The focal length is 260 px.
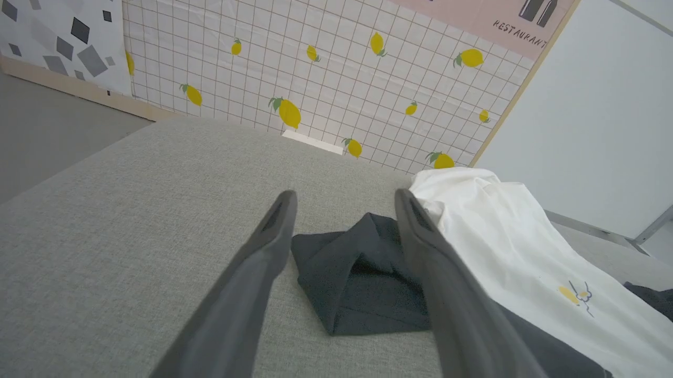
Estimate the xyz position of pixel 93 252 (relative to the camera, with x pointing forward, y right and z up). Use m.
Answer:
(0.187, -0.181, -0.056)

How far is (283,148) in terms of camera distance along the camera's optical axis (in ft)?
1.283

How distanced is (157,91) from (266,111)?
0.408 meters

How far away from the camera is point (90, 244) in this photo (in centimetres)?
19.1

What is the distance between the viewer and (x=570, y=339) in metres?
0.236

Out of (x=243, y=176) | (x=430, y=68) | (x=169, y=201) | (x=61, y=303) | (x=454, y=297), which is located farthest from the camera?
(x=430, y=68)

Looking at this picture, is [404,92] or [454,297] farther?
[404,92]

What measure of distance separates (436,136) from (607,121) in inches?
29.49

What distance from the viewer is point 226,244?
22.2cm

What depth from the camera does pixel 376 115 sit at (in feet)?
2.924

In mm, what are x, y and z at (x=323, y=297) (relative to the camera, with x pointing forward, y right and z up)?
(194, -9, -90)

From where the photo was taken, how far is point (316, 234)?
25.2 centimetres

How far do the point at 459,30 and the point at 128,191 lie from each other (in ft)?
2.856

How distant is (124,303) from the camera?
0.165 meters

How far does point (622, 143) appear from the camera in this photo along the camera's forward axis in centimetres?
102.8

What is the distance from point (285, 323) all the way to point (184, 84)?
3.206ft

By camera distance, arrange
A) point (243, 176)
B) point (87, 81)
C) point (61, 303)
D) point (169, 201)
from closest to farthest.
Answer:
point (61, 303) → point (169, 201) → point (243, 176) → point (87, 81)

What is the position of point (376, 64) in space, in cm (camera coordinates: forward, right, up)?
(80.9, 13.1, 36.0)

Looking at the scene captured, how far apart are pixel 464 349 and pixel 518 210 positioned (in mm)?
369

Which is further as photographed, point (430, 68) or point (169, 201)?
point (430, 68)

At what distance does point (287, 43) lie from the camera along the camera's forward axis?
802 millimetres

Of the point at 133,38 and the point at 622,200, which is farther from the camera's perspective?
the point at 622,200

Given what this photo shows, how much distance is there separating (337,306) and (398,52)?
0.790 m
